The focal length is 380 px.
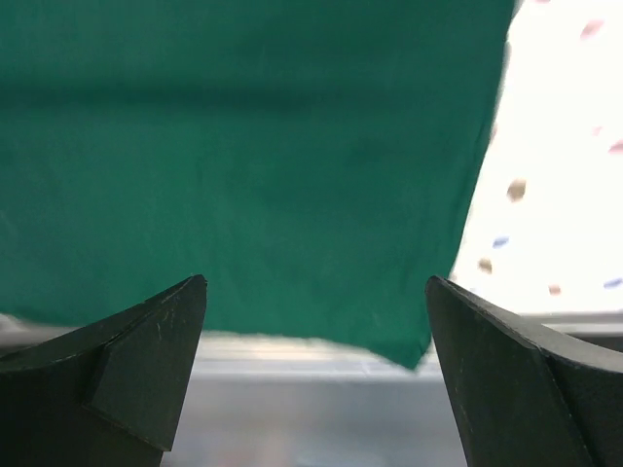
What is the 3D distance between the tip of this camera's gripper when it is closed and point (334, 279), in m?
0.177

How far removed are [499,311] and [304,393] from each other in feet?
1.379

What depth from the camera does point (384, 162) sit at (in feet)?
0.801

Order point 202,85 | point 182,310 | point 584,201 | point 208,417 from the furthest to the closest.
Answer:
point 208,417 → point 584,201 → point 202,85 → point 182,310

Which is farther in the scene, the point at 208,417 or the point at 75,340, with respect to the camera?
the point at 208,417

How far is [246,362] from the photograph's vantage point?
44.7cm

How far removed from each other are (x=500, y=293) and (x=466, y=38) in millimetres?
207

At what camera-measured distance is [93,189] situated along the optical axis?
292mm

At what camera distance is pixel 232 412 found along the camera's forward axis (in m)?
0.554

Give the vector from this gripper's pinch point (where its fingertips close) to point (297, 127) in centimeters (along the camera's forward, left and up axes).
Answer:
(8.7, 1.2, 8.7)

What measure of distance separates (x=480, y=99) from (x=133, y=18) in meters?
0.193

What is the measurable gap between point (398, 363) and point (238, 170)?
0.830 ft

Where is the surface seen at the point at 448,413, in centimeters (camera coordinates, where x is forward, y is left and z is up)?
(46.7, -15.8, -21.3)

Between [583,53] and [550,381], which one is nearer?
[550,381]

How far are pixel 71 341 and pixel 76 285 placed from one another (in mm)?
352

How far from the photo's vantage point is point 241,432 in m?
0.605

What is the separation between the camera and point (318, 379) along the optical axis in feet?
1.482

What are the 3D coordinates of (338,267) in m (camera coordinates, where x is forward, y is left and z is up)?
(0.314, -0.015, -0.022)

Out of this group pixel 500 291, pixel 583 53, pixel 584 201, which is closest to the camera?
pixel 583 53

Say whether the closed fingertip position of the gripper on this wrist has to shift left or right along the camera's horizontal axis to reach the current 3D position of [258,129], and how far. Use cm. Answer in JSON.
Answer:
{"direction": "left", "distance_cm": 3.7}

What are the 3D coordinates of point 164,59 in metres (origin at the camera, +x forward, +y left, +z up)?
(0.216, 0.089, 0.103)

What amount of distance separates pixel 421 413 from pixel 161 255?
36.6 cm

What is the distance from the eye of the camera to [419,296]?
0.326m

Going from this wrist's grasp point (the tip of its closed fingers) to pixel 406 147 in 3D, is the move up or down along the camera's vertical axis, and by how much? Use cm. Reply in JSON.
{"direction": "up", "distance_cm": 7.4}

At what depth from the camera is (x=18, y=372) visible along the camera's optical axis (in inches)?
2.29

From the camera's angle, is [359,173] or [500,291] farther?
[500,291]

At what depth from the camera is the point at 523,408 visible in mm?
80
